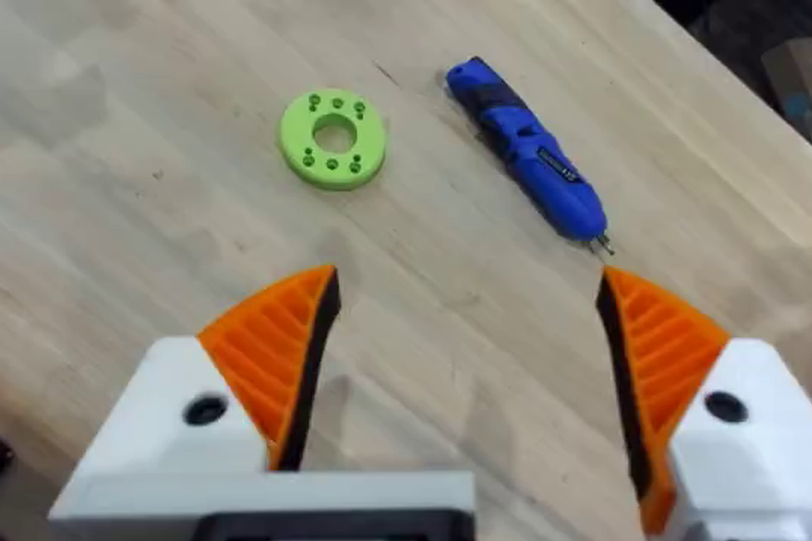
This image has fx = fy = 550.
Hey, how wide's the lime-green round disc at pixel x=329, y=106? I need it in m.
0.087 meters
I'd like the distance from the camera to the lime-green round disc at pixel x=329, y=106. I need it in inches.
18.7 inches
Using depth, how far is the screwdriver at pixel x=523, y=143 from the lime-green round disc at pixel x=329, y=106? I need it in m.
0.173 meters
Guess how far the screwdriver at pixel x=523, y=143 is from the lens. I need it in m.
0.493 meters
